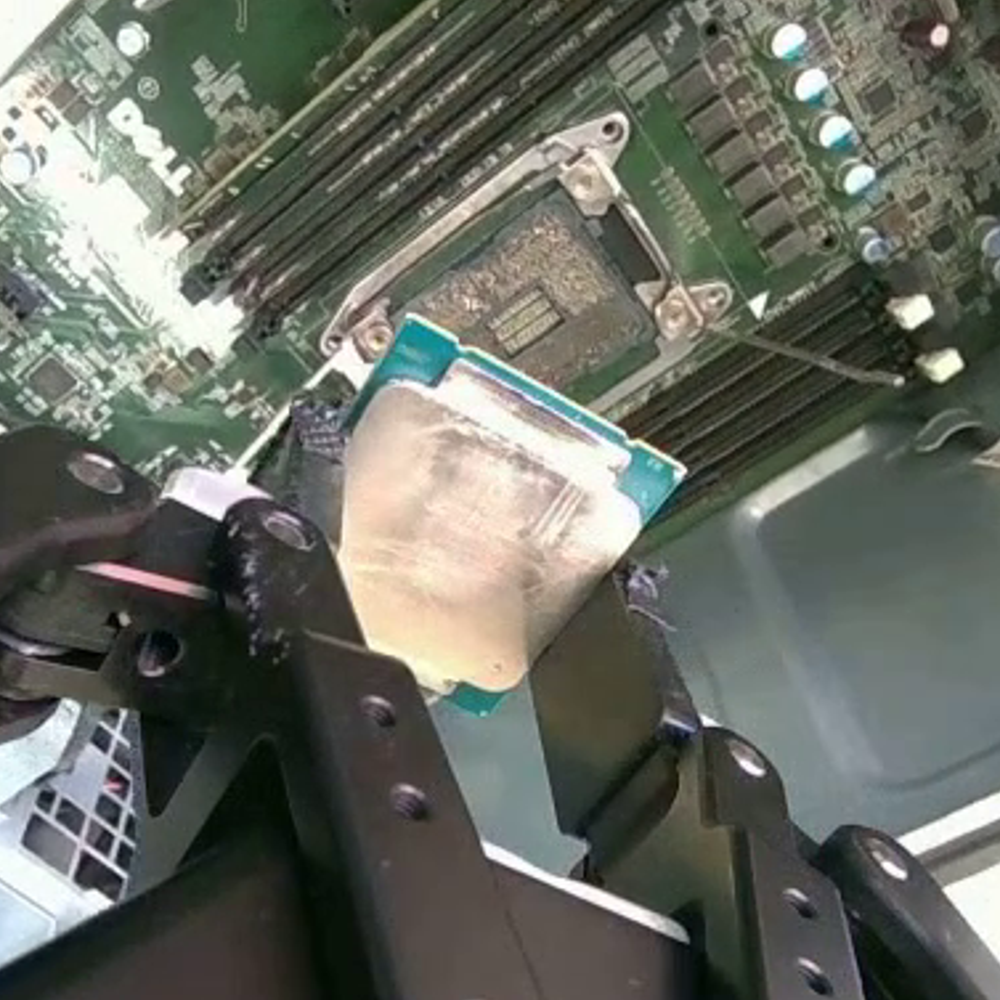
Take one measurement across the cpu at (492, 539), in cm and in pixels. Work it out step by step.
Physical span ≈ 4.0 cm
Endpoints: (345, 454), (586, 593)
Apparent span = √((586 - 345)² + (593 - 454)²) = 278 px
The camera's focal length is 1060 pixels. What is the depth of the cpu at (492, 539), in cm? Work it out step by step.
Distance = focal length · physical span / apparent span = 1060 · 4.0 / 278 = 15.3 cm
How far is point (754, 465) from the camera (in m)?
0.33
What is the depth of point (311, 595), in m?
0.10
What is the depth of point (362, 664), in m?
0.09
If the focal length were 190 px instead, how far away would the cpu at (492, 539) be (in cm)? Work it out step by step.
Distance = focal length · physical span / apparent span = 190 · 4.0 / 278 = 2.7 cm
